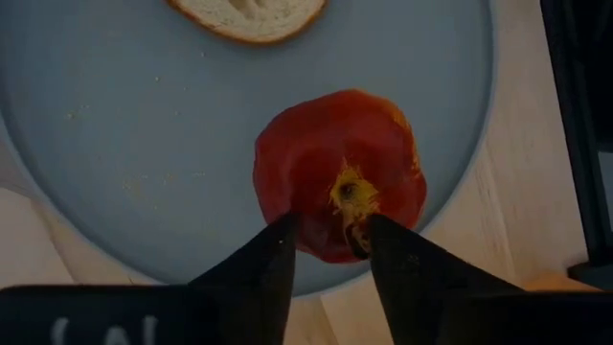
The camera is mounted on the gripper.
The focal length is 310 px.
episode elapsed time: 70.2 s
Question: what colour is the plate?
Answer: Blue-grey

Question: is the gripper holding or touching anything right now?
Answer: Its fingertips are at the edge of the red fruit, but it's not clear whether they're touching it.

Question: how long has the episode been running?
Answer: 70.2 s

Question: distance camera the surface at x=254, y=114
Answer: 18.1 centimeters

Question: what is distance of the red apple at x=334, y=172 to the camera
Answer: 11.0 centimeters

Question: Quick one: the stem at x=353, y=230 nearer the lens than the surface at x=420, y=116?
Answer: yes

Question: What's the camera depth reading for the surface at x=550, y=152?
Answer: 21.4 centimeters

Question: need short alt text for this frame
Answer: Dark gripper fingers over a plate with a round red fruit, probably a tomato, and a piece of bread.

